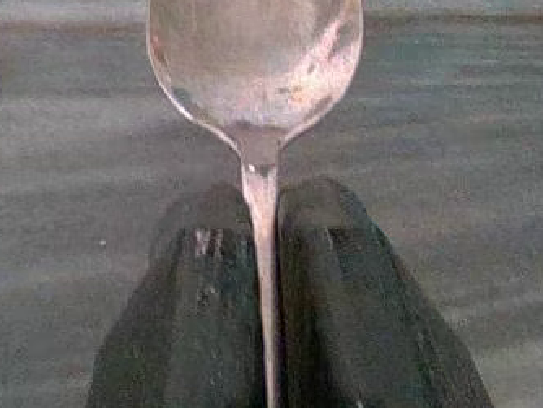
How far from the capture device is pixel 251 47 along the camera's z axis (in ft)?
0.394

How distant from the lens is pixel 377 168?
18.9 cm

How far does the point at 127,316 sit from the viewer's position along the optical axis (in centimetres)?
7.3

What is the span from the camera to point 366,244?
0.256 feet

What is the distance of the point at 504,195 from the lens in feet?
0.626

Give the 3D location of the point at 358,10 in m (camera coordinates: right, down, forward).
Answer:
(0.017, -0.038, 0.129)

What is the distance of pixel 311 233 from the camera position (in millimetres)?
79

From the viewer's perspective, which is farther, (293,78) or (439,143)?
(439,143)

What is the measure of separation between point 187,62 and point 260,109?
0.054 feet

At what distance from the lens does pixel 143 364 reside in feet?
0.211

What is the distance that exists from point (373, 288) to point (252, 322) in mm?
13

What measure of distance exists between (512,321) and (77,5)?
0.168 metres

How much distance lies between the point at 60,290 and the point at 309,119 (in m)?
0.065

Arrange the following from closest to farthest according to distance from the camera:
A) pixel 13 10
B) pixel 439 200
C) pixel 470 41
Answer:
pixel 439 200
pixel 13 10
pixel 470 41

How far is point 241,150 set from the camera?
0.389 ft

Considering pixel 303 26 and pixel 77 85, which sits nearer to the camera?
pixel 303 26

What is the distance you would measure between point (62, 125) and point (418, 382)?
5.45 inches

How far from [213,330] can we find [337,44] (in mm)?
75

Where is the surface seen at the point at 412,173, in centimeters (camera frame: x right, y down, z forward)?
(4.0, -0.9, 19.0)

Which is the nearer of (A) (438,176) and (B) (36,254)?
(B) (36,254)

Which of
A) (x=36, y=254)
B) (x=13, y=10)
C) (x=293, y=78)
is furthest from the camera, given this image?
(x=13, y=10)

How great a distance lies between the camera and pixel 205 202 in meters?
0.088

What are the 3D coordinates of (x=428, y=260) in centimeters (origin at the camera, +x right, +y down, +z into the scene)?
(3.9, 1.4, 16.8)
